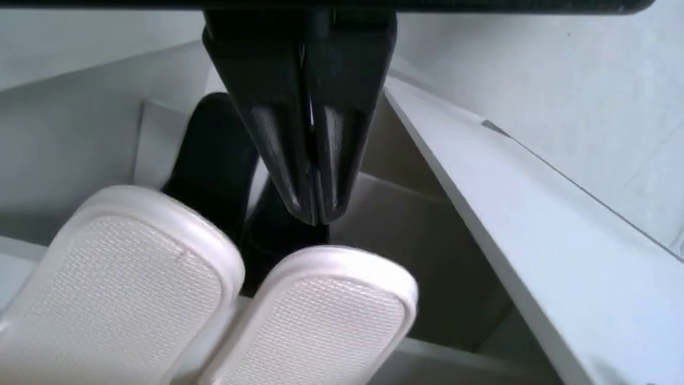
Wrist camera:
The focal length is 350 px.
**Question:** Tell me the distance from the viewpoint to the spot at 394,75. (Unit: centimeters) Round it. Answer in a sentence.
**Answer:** That's 70 cm.

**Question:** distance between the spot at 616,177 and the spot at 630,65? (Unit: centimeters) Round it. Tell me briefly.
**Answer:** Roughly 29 cm.

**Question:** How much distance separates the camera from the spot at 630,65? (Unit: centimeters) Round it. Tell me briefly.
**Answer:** Somewhere near 76 cm.

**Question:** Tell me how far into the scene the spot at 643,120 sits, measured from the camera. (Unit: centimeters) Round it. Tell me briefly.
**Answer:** Roughly 83 cm from the viewpoint.

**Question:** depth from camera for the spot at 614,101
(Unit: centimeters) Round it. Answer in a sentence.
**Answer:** That's 79 cm.

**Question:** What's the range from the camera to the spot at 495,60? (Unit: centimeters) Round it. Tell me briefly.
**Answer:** Roughly 72 cm from the viewpoint.

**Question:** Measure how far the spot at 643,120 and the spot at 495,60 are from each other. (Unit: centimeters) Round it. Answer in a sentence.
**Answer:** It comes to 43 cm.

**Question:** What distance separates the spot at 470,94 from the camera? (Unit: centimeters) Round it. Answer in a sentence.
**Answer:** The depth is 74 cm.

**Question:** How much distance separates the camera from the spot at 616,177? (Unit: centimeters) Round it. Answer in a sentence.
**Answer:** Its depth is about 91 cm.

